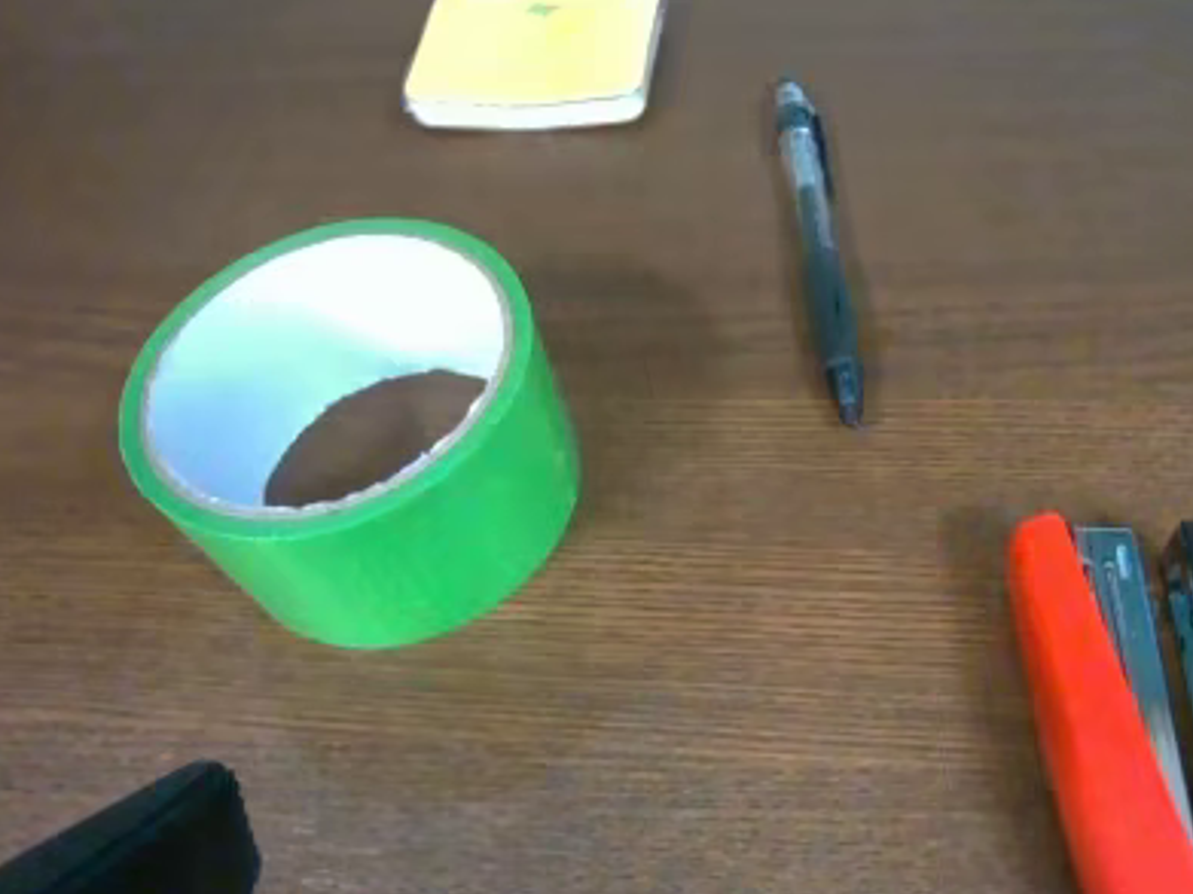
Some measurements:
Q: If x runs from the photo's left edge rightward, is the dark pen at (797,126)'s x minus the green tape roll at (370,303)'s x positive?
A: yes
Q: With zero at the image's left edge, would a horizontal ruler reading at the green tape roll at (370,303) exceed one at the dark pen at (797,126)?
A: no
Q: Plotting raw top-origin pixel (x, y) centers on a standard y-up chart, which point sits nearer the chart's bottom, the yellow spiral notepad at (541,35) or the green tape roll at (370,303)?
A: the yellow spiral notepad
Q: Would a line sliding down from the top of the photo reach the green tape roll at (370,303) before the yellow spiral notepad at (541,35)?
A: no
